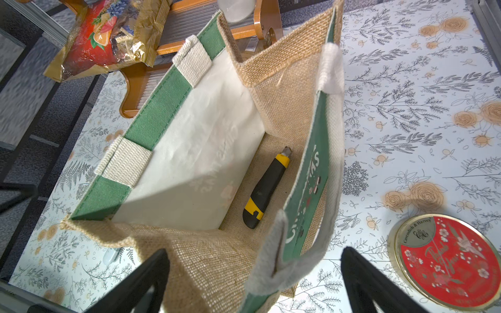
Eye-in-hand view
* **grip width for the black-and-yellow art knife:** 3.6 cm.
* **the round red tin vs the white handle closest:** The white handle.
* **max dimension of the black-and-yellow art knife:** 16.5 cm.
* **lens-to-black-and-yellow art knife distance:** 34.3 cm.
